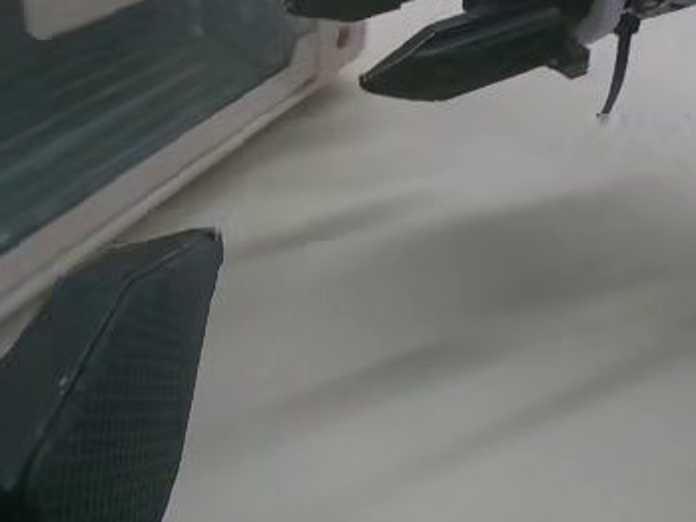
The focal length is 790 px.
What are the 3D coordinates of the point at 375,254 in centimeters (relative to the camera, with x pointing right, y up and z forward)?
(1.3, 0.3, 36.7)

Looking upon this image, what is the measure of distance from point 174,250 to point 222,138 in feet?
0.99

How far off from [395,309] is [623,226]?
0.419ft

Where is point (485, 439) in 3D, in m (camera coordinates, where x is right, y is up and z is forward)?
(0.053, -0.068, 0.303)

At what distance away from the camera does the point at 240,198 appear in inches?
15.19

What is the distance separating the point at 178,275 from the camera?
86mm

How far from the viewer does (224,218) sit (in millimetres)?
377

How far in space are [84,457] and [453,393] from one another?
26.0 centimetres

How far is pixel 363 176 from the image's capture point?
40.0cm

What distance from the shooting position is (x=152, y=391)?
80mm

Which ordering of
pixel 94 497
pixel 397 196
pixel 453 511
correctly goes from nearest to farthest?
pixel 94 497 < pixel 453 511 < pixel 397 196

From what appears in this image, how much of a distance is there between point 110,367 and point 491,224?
32.3cm

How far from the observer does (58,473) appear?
2.53 inches

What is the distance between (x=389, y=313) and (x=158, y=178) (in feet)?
0.39

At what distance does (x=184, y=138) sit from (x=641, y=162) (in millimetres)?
238

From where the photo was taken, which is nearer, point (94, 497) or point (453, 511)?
point (94, 497)

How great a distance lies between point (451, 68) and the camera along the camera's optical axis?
0.28 metres

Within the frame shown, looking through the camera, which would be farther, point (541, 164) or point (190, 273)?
point (541, 164)

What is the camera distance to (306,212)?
0.38m

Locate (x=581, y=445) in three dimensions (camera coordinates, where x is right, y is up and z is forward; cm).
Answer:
(9.0, -7.1, 30.1)

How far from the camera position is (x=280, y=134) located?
0.42m

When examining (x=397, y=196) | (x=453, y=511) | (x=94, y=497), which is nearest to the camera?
(x=94, y=497)
